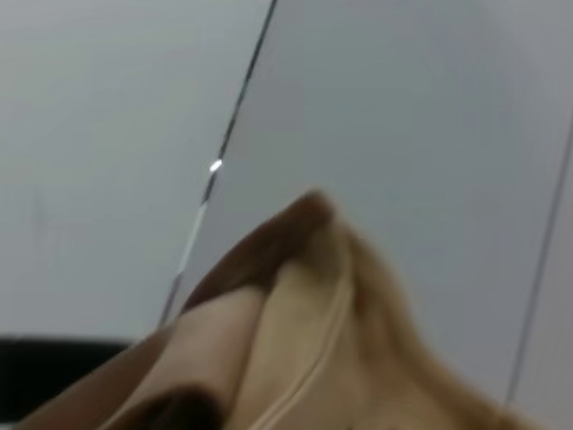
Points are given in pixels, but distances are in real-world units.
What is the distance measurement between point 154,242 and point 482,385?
0.403 meters

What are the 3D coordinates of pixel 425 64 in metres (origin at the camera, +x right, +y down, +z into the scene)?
(0.122, -0.133, 0.893)

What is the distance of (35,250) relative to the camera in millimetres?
919

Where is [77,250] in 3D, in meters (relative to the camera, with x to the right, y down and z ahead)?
(-0.198, 0.034, 0.948)

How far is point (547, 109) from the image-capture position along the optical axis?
776mm

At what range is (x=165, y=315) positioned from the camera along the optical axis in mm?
1007

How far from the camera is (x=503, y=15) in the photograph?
849 mm

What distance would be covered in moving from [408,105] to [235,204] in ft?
0.708

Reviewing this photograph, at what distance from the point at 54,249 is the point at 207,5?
1.015 ft

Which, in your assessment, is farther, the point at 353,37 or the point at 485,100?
the point at 353,37

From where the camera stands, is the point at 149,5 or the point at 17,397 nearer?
the point at 17,397

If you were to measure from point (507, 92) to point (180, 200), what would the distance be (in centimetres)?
36.4

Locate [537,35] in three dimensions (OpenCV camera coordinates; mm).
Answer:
(198, -142, 813)

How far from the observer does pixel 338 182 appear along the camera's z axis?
0.909 meters

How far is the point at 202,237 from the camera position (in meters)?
1.025

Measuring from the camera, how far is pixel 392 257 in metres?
0.824

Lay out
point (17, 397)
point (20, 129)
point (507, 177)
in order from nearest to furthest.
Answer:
point (17, 397), point (507, 177), point (20, 129)

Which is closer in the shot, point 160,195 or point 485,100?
point 485,100

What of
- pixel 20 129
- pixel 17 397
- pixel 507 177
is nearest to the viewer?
pixel 17 397

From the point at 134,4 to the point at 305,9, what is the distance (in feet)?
0.609

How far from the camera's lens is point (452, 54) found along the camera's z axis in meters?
0.873

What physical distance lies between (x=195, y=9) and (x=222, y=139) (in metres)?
0.139

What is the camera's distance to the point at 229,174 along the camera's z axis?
1.035 m
